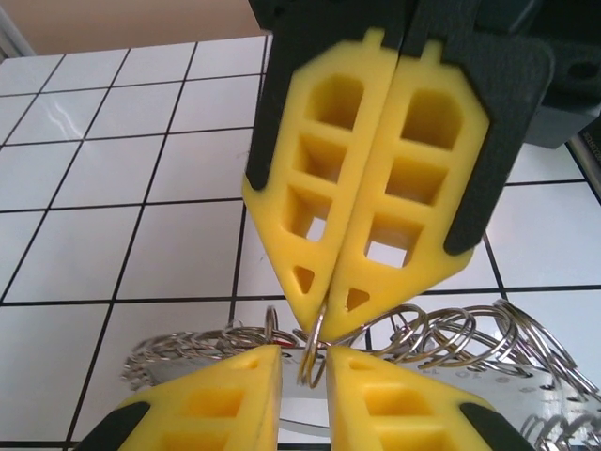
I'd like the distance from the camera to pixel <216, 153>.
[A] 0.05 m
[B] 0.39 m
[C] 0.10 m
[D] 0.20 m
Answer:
[B]
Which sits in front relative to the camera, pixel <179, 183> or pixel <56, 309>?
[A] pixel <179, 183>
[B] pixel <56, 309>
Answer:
[B]
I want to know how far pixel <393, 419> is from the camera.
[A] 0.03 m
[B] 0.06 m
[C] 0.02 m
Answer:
[B]
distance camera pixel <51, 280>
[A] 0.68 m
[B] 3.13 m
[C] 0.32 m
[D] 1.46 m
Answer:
[C]
